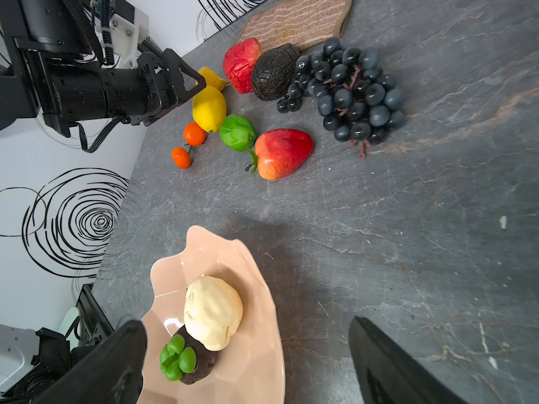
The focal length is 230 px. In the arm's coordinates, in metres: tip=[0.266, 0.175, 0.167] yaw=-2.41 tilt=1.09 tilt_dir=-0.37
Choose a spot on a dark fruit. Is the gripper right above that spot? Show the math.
Dark fruit: at (376, 91)
Spot straight below the gripper: (357, 320)
Gap right in the image ≈ 0.067 m
Gap up in the image ≈ 0.181 m
Image right, in the arm's axes = (cos(yaw), sin(yaw)) = (cos(-2.41), sin(-2.41)) = (-0.744, -0.668)
Image up, in the arm's axes = (-sin(yaw), cos(yaw)) = (0.668, -0.744)
Move = gap right × image right + gap up × image up = 0.067 × (-0.744, -0.668) + 0.181 × (0.668, -0.744) = (0.071, -0.179) m
Target = tip + move = (0.266, 0.175) + (0.071, -0.179) = (0.337, -0.004) m
Length of the move = √(0.071² + (-0.179)²) = 0.193 m
Lined up (within 0.02 m)? 0.193 ≥ 0.02, so no
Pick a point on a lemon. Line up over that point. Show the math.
Lemon: at (210, 103)
Spot straight below the gripper: (357, 320)
Gap right in the image ≈ -0.166 m
Gap up in the image ≈ 0.320 m
Image right, in the arm's axes = (cos(yaw), sin(yaw)) = (cos(-2.41), sin(-2.41)) = (-0.744, -0.668)
Image up, in the arm's axes = (-sin(yaw), cos(yaw)) = (0.668, -0.744)
Move = gap right × image right + gap up × image up = -0.166 × (-0.744, -0.668) + 0.320 × (0.668, -0.744) = (0.337, -0.127) m
Target = tip + move = (0.266, 0.175) + (0.337, -0.127) = (0.603, 0.048) m
Length of the move = √(0.337² + (-0.127)²) = 0.360 m
Already lined up (within 0.02 m)? 0.360 ≥ 0.02, so no
